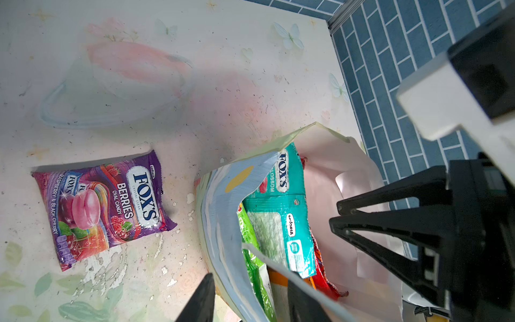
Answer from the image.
**Question:** would 6.9 cm of forward travel leave the gripper short of the purple packet @ (102, 201)
**Answer:** Yes.

**Question:** The purple packet @ (102, 201): left or right of the hand?
**Answer:** left

